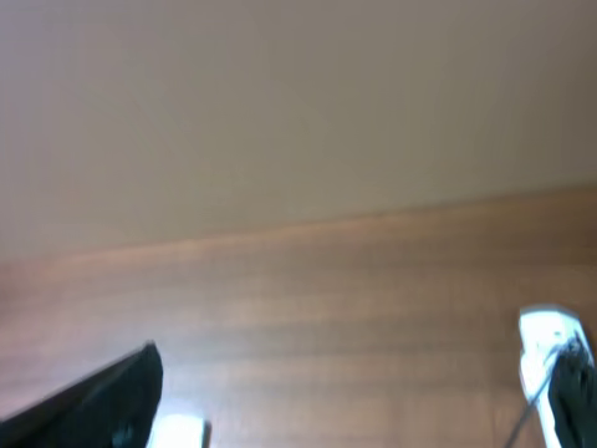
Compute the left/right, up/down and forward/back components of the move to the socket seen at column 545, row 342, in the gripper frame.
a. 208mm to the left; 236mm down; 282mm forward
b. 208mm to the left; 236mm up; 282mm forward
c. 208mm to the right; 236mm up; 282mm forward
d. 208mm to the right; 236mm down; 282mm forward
d

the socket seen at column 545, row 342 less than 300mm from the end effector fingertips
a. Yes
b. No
b

